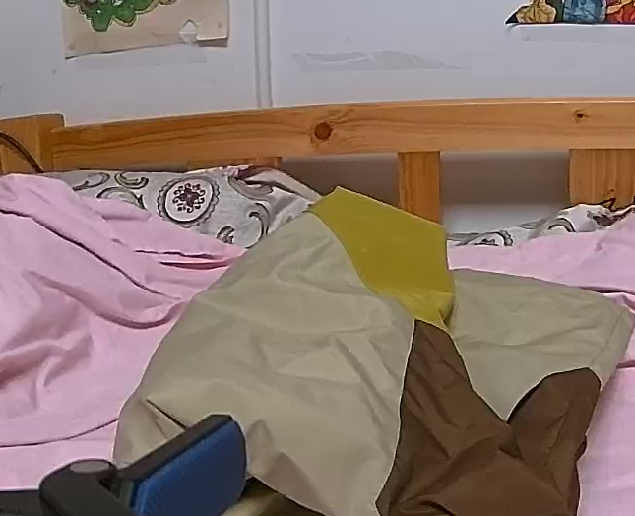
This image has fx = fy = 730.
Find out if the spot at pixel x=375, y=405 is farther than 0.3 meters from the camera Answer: Yep.
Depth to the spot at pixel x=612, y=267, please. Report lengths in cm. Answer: About 60.3 centimeters.
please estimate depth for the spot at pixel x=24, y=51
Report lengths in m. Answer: About 1.007 meters.
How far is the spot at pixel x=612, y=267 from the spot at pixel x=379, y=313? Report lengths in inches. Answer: About 10.2 inches.
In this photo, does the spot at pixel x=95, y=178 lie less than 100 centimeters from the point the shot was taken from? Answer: Yep.
